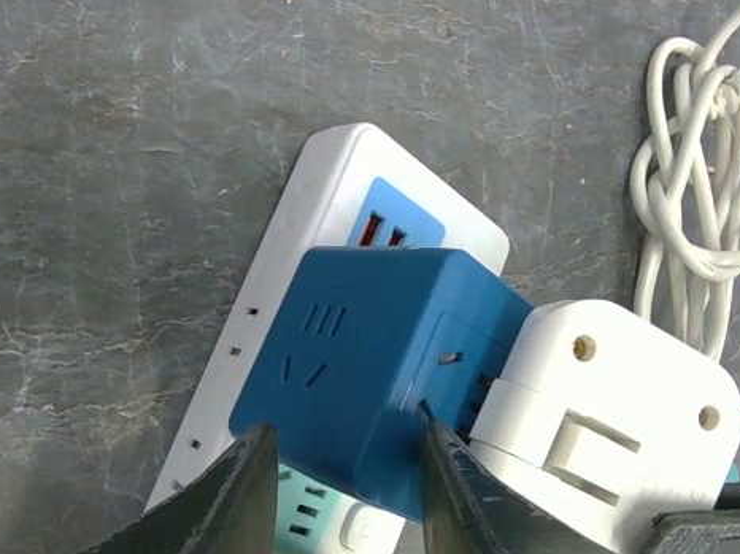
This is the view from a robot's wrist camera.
[request] Which direction, left or right as seen in the image, should the blue cube plug be nudged to get it farther from the white adapter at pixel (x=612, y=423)? Answer in JSON.
[reply] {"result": "left"}
[request] After mirroring the image left-to-right, would the white adapter sit to the left or right of the blue cube plug? Answer in JSON.
[reply] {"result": "left"}
[request] In pixel coordinates where y counts downward from the top row, which of the white adapter or the blue cube plug has the smaller y value? Answer in JSON.
[reply] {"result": "the blue cube plug"}
